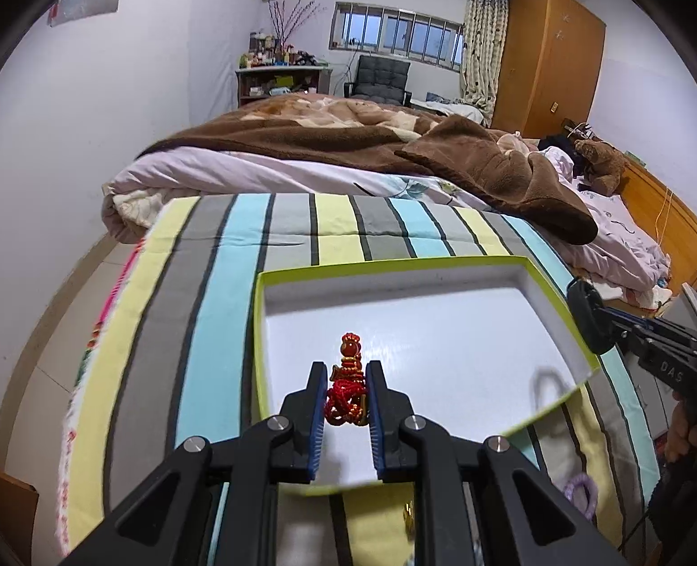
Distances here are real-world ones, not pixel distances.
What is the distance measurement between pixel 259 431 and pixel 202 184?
1.727 ft

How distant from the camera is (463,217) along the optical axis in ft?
1.21

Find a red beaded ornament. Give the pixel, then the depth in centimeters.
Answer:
(347, 385), 10.7 centimeters

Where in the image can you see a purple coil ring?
[580,494]

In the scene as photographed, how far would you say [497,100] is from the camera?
173.9 cm

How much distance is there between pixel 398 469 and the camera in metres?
0.06

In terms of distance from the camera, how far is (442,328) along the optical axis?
21.9cm

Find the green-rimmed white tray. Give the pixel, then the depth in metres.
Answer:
[394, 262], 0.225 metres

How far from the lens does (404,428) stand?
0.230 ft

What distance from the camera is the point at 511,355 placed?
20.7 cm

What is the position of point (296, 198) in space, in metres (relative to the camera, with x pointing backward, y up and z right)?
(-0.341, 0.109, -0.067)

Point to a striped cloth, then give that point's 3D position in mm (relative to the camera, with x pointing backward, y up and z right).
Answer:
(215, 304), at (-210, -17, -110)

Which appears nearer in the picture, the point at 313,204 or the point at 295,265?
the point at 295,265

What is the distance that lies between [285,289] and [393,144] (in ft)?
2.04

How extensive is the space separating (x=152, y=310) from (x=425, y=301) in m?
0.24

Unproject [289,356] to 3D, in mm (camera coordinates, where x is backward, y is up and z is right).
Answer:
(-186, -51, -42)

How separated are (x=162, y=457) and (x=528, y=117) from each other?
2.26 meters

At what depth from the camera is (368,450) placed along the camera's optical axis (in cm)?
14.4

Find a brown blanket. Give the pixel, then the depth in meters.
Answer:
[394, 138], 0.686 meters

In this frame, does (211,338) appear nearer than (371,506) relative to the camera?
No

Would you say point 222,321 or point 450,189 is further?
point 450,189

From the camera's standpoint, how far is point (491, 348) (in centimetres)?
21.0
